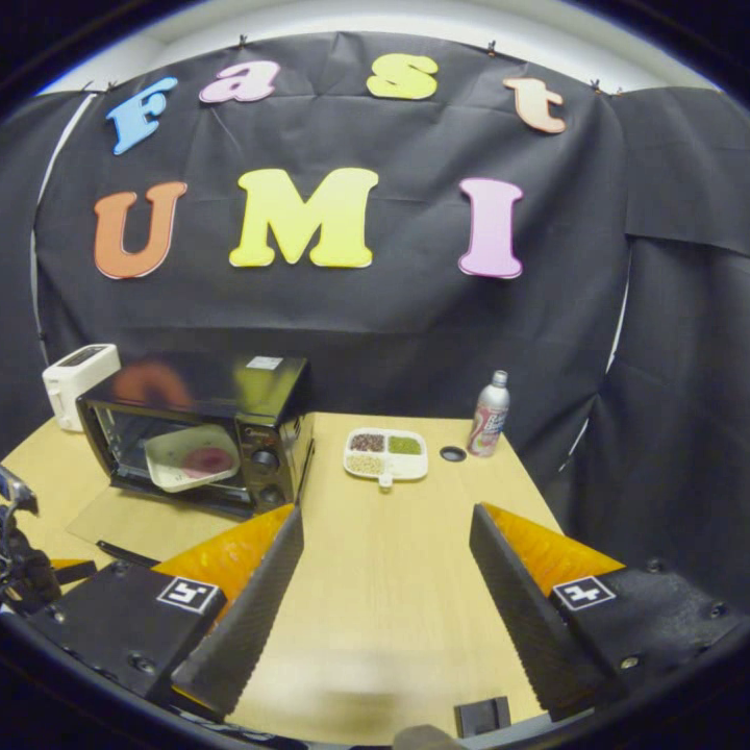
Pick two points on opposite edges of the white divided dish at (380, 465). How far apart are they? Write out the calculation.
Physical span ≈ 15.9 cm
Opposite edges: (343, 455), (427, 462)
Apparent span = sqrt((427 - 343)^2 + (462 - 455)^2) = 84 px
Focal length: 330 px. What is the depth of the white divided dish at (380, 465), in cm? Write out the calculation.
Distance from the camera = focal length * physical span / apparent span = 330 * 15.9 / 84 = 62.5 cm
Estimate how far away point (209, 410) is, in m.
0.371
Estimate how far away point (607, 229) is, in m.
0.649
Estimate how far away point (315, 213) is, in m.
0.677
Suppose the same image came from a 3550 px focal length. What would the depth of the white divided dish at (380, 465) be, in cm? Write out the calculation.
Distance from the camera = focal length * physical span / apparent span = 3550 * 15.9 / 84 = 672.0 cm
